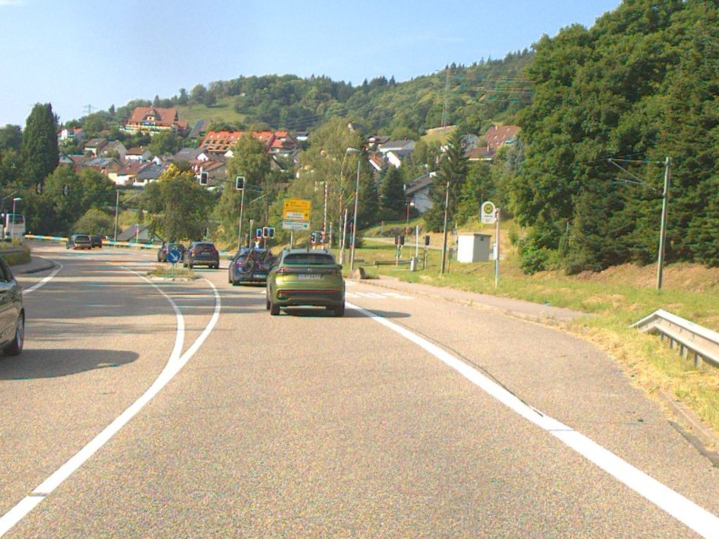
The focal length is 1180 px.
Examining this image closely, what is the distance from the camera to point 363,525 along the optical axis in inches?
261

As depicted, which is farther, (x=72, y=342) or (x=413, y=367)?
(x=72, y=342)

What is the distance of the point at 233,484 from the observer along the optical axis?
25.9ft

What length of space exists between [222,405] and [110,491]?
403 centimetres

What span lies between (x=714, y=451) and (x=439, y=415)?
2758mm

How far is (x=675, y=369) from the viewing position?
13.9 meters

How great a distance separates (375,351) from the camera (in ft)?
59.6

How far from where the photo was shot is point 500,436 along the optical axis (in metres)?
9.99

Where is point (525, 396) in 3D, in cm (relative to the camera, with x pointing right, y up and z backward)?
(182, -133, -1294)

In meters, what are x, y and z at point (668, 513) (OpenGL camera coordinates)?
(1.86, -1.40, -7.10)

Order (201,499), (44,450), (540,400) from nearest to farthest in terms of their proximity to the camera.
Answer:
(201,499), (44,450), (540,400)

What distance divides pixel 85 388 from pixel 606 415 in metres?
5.71

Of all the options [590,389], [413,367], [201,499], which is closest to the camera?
[201,499]

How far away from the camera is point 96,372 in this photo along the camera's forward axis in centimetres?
1481

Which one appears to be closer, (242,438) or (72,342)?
(242,438)

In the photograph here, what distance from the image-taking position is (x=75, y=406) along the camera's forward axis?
11693mm

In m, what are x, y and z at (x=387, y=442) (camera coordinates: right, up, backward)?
(0.23, -1.35, -9.68)

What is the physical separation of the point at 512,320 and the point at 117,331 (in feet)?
32.0

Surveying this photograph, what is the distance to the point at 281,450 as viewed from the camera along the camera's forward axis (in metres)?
9.17

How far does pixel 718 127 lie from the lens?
6858 centimetres

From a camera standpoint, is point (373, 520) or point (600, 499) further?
point (600, 499)

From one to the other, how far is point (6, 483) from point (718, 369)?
347 inches

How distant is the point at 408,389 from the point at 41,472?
225 inches
